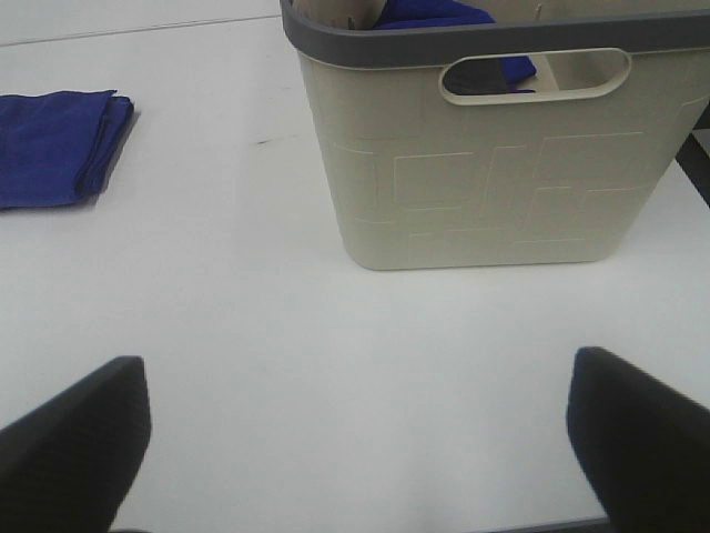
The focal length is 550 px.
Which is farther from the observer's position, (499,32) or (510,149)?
(510,149)

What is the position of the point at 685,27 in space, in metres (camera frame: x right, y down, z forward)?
(0.149, -0.099, 0.253)

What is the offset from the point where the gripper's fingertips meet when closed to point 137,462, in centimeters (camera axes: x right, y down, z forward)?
(-4.4, 1.2, -0.7)

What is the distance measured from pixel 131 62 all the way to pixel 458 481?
55.6 cm

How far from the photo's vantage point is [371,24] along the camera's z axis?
22.40 inches

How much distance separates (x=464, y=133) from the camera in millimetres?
306

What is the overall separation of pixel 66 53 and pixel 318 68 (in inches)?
19.95

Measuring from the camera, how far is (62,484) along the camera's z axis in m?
0.087

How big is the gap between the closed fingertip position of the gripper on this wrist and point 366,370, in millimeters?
267

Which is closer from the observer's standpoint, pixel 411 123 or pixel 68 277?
pixel 411 123

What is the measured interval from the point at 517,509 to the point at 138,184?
403 millimetres

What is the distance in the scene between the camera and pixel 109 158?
1.713ft

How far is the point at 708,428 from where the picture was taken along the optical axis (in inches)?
3.38

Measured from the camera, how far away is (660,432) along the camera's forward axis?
90mm

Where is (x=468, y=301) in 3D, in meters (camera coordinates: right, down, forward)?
(0.084, 0.040, 0.411)

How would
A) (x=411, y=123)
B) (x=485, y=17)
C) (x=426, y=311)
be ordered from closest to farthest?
(x=411, y=123), (x=426, y=311), (x=485, y=17)

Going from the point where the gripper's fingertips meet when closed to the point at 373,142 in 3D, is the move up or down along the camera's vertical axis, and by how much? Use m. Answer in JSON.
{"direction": "up", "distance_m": 0.090}

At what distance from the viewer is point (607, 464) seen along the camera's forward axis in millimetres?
106

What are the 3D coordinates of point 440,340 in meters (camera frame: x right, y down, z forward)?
(0.061, 0.066, 0.392)

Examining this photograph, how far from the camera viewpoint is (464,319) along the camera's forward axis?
1.318ft

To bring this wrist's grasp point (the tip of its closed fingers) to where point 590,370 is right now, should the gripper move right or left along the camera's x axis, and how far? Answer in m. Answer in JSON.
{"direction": "right", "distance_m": 0.046}

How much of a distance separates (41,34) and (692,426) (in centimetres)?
78.5

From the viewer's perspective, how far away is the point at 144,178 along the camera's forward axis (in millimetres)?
513

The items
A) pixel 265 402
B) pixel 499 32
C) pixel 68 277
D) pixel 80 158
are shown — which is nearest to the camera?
pixel 499 32

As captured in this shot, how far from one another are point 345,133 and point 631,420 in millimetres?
240

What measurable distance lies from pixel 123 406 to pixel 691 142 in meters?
0.538

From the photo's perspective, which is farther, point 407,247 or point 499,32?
point 407,247
